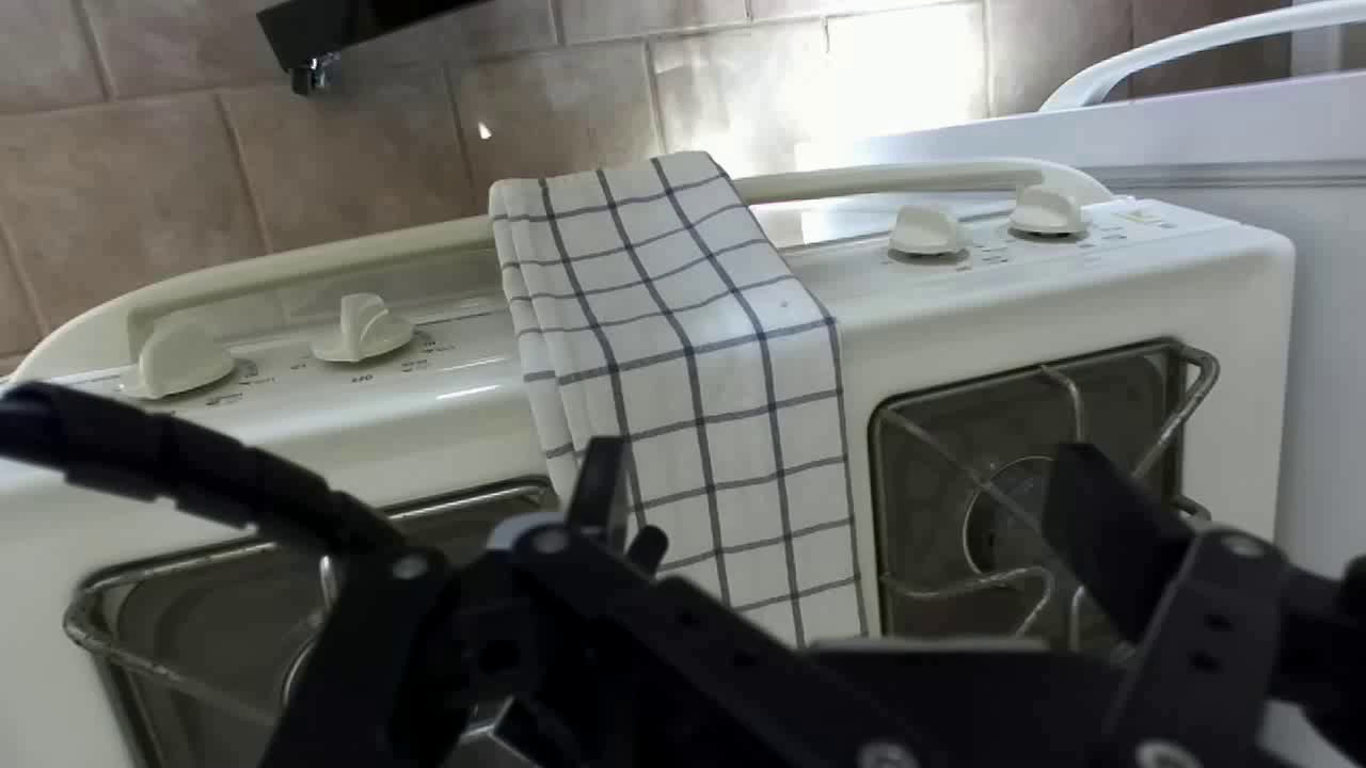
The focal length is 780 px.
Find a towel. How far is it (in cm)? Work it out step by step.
Location: (676, 332)
Endpoints: (538, 435), (840, 377)
Span in the image = √((840 - 538)² + (435 - 377)²) = 308 px
Actual span ≈ 15.8 cm
Distance from the camera = focal length × actual span / span in the image = 780 × 15.8 / 308 = 40.0 cm
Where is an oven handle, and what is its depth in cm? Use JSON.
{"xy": [1083, 92], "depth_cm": 71.1}
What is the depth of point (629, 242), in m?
0.47
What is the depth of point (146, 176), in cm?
104.1
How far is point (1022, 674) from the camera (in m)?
0.09
